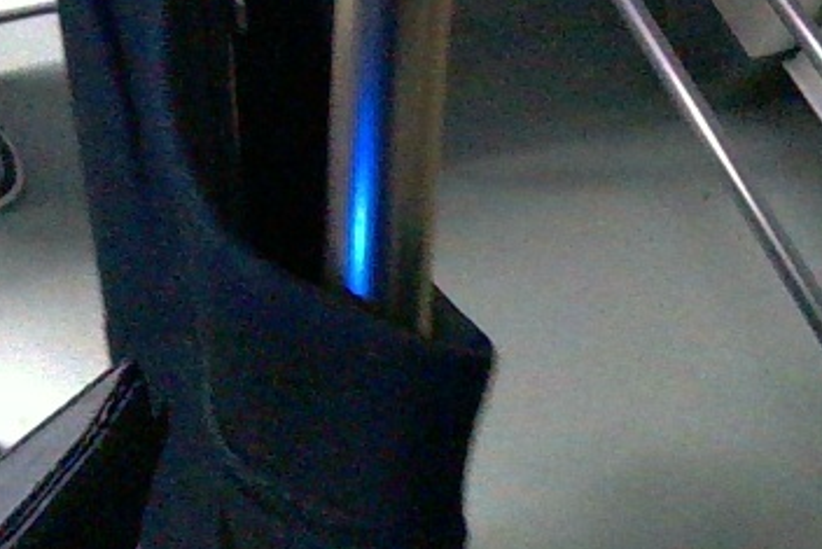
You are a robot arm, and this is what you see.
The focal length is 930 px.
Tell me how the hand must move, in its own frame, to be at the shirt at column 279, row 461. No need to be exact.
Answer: 23 millimeters to the left, then 1 millimeter down, then 12 millimeters back
